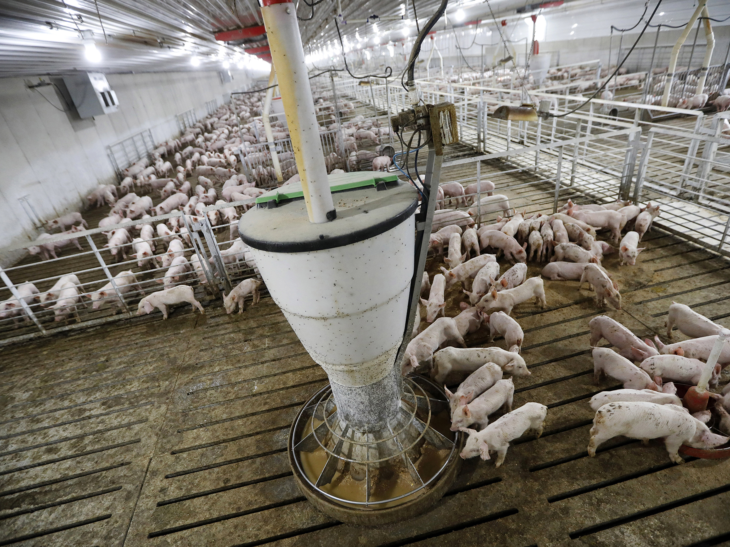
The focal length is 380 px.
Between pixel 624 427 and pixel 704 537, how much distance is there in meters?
0.72

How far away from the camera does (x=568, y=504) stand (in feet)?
8.87

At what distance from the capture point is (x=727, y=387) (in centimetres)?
316

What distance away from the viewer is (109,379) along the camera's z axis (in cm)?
462

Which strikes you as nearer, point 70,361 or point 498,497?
point 498,497

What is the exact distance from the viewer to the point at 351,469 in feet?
9.95

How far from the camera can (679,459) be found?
112 inches

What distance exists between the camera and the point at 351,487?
2.91m

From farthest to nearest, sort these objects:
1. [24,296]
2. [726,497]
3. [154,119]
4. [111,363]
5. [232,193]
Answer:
1. [154,119]
2. [232,193]
3. [24,296]
4. [111,363]
5. [726,497]

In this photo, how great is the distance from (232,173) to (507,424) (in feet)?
38.1

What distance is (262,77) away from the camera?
206ft

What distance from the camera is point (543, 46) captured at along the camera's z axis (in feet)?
103

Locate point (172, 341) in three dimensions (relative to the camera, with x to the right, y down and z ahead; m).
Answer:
(-2.62, 0.93, 5.11)

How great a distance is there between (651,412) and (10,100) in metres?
14.1

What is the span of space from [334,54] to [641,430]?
1889 inches

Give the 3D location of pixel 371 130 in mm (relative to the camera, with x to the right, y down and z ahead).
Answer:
(246, -5409, 14234)

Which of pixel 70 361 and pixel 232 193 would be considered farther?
pixel 232 193

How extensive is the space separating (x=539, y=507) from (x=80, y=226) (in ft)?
39.5

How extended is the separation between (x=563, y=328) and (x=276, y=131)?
1364 centimetres

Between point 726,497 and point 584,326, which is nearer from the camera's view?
point 726,497

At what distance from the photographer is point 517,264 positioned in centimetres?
506

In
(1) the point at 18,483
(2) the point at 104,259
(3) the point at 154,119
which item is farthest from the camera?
(3) the point at 154,119

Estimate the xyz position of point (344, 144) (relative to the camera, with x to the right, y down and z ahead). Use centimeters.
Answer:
(-65, -415, 1211)
